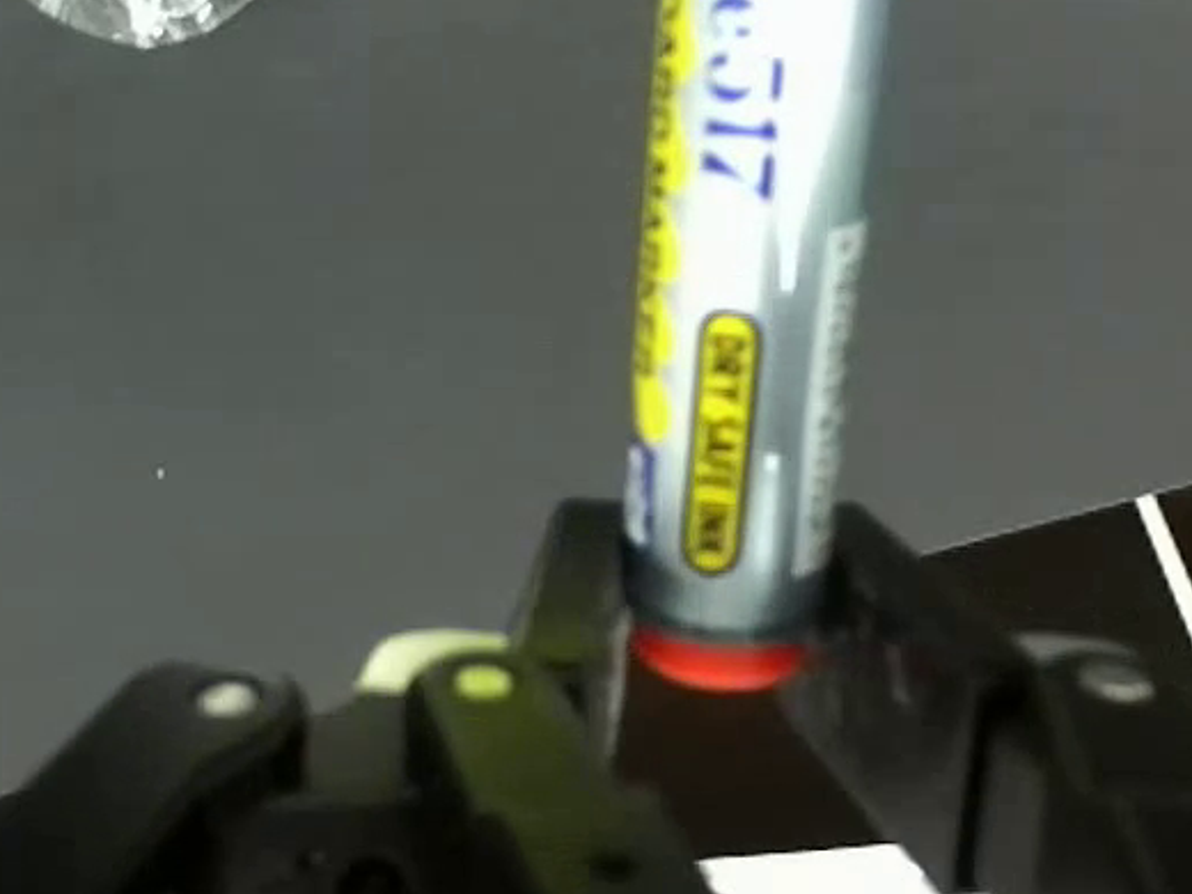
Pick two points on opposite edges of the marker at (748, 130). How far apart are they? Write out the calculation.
Real size ≈ 1.8 cm
Edge pixels: (652, 121), (866, 143)
Size in the image = √((866 - 652)² + (143 - 121)²) = 215 px
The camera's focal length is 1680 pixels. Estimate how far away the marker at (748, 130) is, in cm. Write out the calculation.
Depth = focal length × real size / size in the image = 1680 × 1.8 / 215 = 14.1 cm
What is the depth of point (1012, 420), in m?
0.497
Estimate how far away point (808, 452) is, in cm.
14.9
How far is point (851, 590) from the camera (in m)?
0.149
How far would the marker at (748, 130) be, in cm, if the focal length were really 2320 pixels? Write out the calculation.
Depth = focal length × real size / size in the image = 2320 × 1.8 / 215 = 19.4 cm
